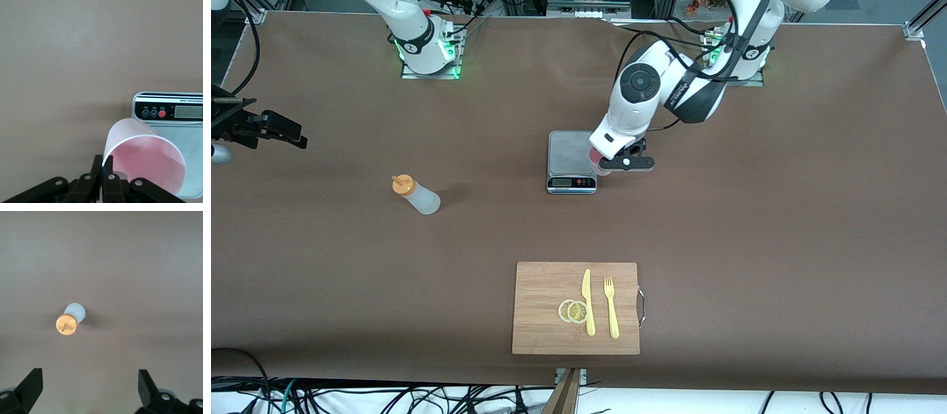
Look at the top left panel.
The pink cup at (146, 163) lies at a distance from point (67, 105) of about 17.3 cm.
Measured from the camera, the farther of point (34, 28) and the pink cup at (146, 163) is point (34, 28).
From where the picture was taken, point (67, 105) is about 30.5 cm away.
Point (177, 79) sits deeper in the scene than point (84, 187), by 18.2 cm.
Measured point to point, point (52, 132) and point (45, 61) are 13.1 cm apart.
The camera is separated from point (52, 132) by 31.6 cm.
